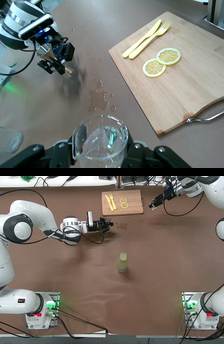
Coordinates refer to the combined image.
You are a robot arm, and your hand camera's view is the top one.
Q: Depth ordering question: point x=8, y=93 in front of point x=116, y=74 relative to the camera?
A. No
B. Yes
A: A
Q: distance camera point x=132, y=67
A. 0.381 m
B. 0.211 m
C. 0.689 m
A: A
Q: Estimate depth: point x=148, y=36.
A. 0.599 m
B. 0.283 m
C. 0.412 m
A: C
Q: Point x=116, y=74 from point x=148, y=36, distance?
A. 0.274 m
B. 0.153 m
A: B
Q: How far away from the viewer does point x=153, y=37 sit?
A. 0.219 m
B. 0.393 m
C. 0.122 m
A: B
